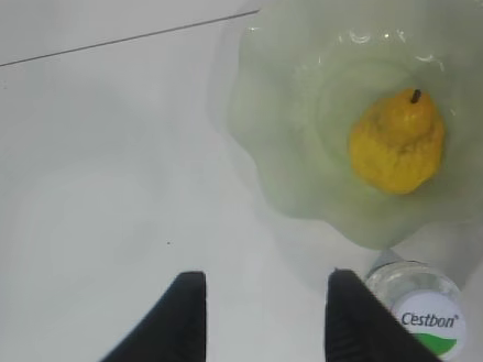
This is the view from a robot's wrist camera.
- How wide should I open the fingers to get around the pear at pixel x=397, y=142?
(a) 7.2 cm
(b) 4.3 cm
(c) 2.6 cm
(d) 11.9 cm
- a
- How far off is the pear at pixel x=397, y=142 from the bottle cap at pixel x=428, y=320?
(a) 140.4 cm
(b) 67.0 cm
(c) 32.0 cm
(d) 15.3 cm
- d
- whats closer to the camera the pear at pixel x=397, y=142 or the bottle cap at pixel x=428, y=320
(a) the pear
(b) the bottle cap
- b
